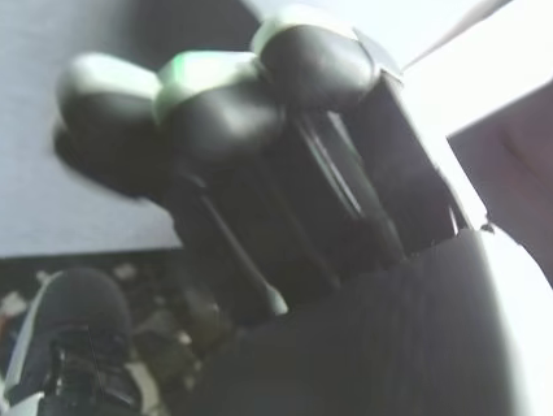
<question>Find the real distance, not the image one, between pixel (x=60, y=225) and pixel (x=68, y=1). I need it in mm. Digits only.</question>
<answer>261</answer>
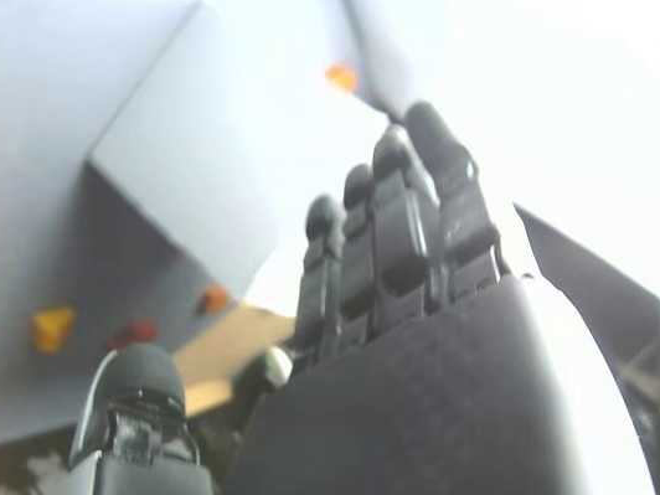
<question>Find the real distance, not the image one, between pixel (x=182, y=42) and pixel (x=73, y=40). I need it in mm. Digits only.</question>
<answer>71</answer>
